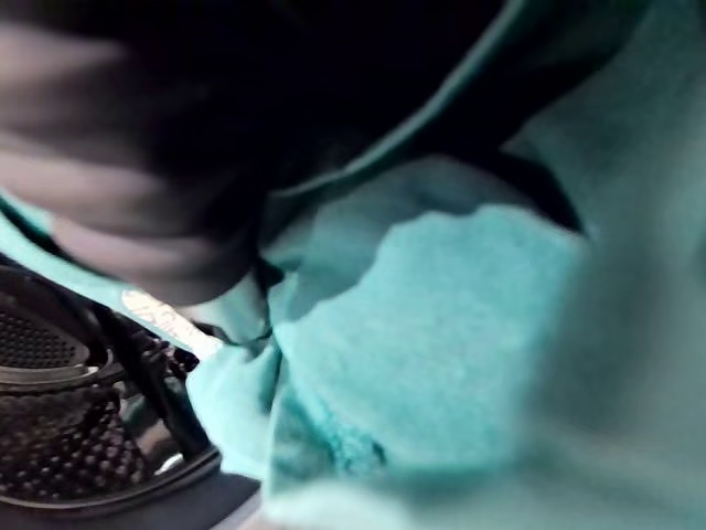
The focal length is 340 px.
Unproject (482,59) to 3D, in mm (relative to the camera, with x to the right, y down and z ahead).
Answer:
(28, -47, 71)

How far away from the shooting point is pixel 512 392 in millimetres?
72

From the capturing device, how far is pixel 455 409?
7.5cm

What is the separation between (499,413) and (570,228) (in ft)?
0.135

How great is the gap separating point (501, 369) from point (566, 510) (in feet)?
0.093

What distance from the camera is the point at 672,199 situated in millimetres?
65

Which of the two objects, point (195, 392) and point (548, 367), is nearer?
point (548, 367)

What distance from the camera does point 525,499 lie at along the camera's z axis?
0.069 meters

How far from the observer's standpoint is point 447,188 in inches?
2.98

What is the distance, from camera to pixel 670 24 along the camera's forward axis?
0.064 m

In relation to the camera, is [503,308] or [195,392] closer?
[503,308]

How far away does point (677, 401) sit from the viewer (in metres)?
0.062

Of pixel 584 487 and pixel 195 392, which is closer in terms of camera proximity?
pixel 584 487

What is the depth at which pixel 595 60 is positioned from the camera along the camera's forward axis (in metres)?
0.072

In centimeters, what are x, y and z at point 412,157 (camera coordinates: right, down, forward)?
(1.5, -2.9, 7.8)

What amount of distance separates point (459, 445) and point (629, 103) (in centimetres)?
7.8

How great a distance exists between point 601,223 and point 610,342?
0.078 feet

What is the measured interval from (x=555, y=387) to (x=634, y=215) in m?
0.037

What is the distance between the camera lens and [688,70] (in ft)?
0.208

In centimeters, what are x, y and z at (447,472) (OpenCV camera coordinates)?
(2.2, 4.1, 7.6)

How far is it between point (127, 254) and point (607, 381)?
100 millimetres
